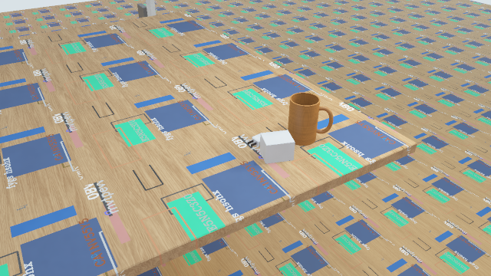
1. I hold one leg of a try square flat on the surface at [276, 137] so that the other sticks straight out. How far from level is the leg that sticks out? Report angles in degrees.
90
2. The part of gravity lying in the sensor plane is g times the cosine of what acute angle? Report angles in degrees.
33
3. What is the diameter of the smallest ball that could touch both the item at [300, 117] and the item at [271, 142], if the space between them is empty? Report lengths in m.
0.026
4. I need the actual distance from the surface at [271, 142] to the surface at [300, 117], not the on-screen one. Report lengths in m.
0.104
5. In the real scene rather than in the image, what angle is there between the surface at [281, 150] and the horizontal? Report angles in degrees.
90
